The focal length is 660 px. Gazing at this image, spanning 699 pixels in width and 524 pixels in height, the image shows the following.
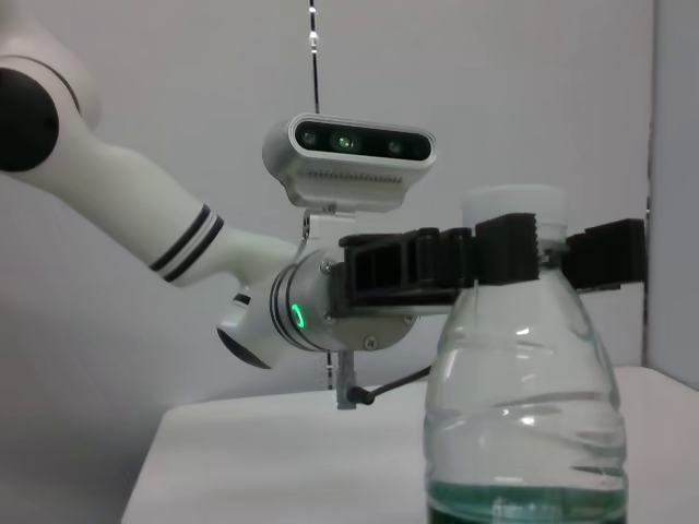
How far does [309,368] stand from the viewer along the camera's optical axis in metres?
0.810

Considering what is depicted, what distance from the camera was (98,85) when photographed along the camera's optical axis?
70.5cm

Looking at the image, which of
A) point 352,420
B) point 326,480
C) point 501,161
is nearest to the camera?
point 326,480

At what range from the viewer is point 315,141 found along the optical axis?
0.318 metres

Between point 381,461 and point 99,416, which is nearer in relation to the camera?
point 381,461

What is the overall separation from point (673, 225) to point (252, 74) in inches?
20.34

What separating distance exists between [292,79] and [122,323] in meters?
0.331

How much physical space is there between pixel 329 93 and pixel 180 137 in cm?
17.4

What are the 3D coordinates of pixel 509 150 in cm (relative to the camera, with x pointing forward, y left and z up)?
(79.7, -18.3, 13.6)

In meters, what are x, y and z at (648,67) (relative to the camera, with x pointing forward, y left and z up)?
(0.800, -0.349, 0.236)

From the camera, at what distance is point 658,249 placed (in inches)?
32.16

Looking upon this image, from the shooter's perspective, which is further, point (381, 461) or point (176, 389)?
point (176, 389)

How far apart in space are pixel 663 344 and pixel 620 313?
6.0 centimetres

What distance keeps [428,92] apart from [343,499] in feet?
1.538

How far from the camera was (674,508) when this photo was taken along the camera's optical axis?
50.3 cm

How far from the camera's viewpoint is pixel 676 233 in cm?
77.7

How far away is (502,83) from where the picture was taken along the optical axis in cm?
78.4

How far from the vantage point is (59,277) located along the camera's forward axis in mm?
711

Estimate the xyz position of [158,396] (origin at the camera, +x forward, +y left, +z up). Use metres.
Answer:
(0.755, 0.225, -0.152)

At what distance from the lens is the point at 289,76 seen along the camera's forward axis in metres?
0.748

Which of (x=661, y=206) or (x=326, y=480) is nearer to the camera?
(x=326, y=480)

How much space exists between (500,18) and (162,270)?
1.863 feet

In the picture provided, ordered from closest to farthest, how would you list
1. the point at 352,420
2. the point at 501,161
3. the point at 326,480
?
the point at 326,480 → the point at 352,420 → the point at 501,161
